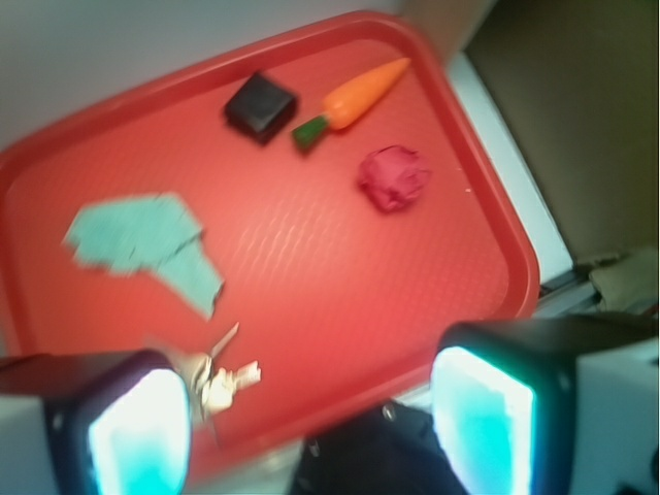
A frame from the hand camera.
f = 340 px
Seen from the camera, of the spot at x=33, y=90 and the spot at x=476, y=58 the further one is the spot at x=476, y=58.
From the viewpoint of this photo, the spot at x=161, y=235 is 0.265 m away.
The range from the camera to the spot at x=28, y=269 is 0.263 m.
